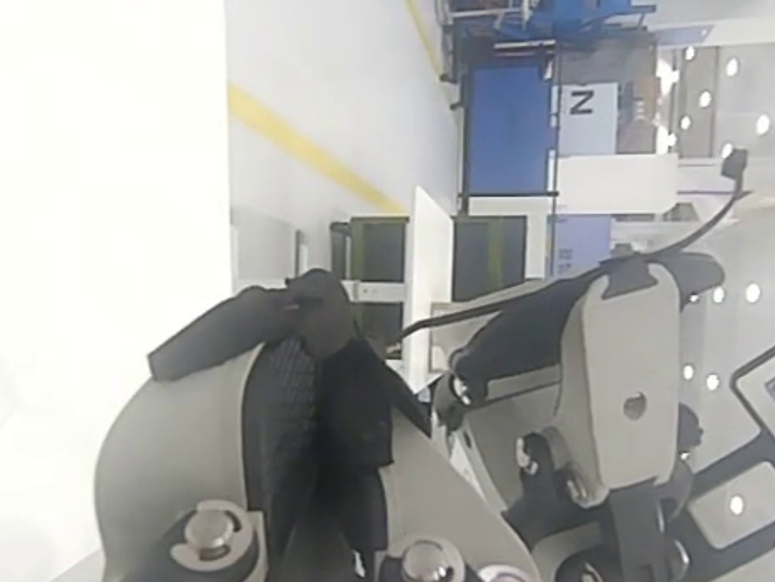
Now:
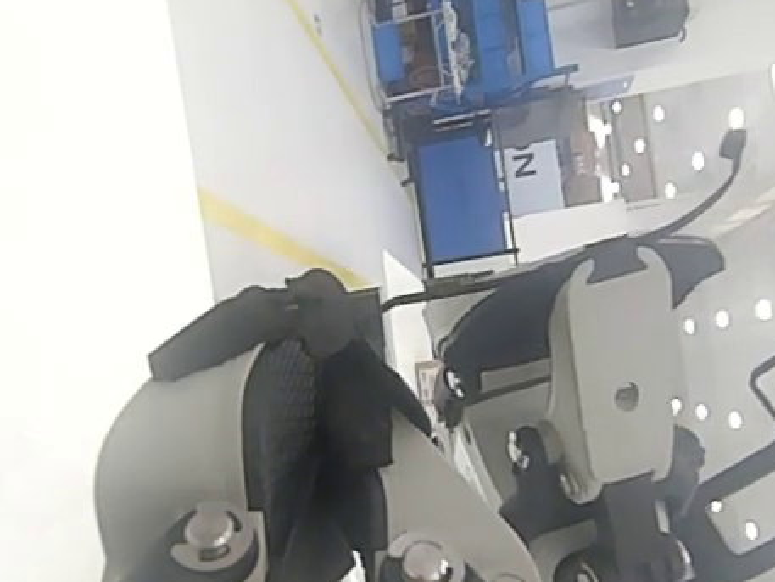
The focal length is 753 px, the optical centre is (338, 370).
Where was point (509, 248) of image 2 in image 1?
[549, 191]
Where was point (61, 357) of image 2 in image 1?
[68, 300]
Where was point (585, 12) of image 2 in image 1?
out of view
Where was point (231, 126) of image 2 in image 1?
[282, 25]
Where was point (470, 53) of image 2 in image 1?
out of view
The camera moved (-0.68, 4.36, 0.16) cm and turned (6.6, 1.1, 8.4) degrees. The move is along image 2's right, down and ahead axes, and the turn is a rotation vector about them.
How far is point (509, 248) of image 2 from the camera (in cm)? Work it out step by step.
Same point in image 1: (549, 191)
Lens distortion: small
With the camera's turn undone = (549, 191) rotated by (-6.6, -1.1, -8.4) degrees = (508, 254)
Parallax in y = 254 - 248 = 6 px, too small to triangulate
Depth ≈ 648.7 cm
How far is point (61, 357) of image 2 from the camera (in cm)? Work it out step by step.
Same point in image 1: (68, 300)
Lens distortion: small
With the camera's turn undone = (68, 300) rotated by (-6.6, -1.1, -8.4) degrees = (51, 428)
Parallax in y = 428 - 357 = 71 px
Pixels from centre = 428 - 370 = 58 px
Depth = (focal length · move down - pixels from centre · move ahead) / parallax = (753 · 4.36 - 58 · 0.16) / 71 = (3283.08 - 9.28) / 71 = 3273.8 / 71 = 46.1 cm
